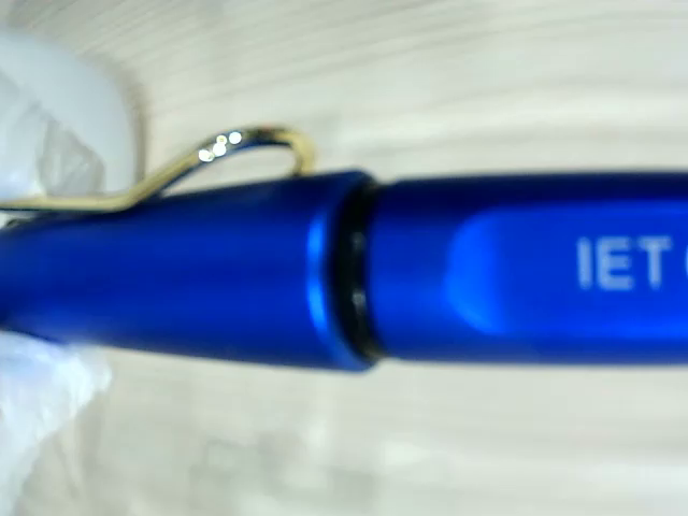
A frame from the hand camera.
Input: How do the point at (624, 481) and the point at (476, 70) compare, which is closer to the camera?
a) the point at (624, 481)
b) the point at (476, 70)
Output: a
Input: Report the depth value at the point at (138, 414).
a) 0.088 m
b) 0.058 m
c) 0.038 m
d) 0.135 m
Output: d
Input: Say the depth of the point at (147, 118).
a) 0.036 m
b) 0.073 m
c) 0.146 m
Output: c
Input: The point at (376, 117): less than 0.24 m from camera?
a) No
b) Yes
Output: b
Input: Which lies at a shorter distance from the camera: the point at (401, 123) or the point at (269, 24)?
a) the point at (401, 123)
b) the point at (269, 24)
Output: a
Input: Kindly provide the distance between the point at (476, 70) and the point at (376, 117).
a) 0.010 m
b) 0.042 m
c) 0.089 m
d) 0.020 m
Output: d
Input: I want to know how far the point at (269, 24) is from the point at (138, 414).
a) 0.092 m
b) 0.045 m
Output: a
